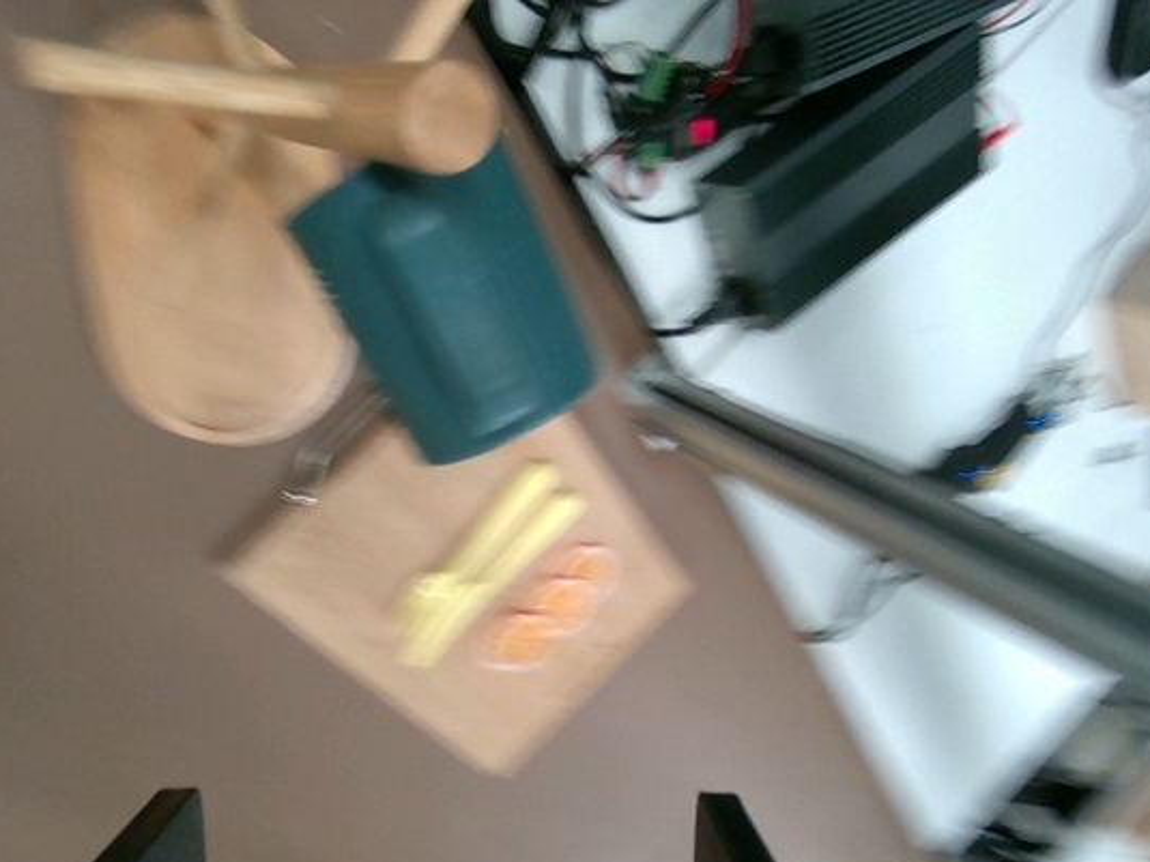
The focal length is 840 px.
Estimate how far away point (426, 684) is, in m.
0.64
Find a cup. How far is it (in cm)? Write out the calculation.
Pixel: (446, 297)
Opposite edges: (386, 167), (528, 430)
Size in pixels = √((528 - 386)² + (430 - 167)²) = 299 px
Real size ≈ 7.9 cm
Distance from the camera = focal length · real size / size in pixels = 840 · 7.9 / 299 = 22.2 cm
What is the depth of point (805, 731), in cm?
100.2
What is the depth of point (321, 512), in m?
0.53
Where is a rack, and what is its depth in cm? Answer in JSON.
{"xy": [216, 259], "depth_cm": 44.5}
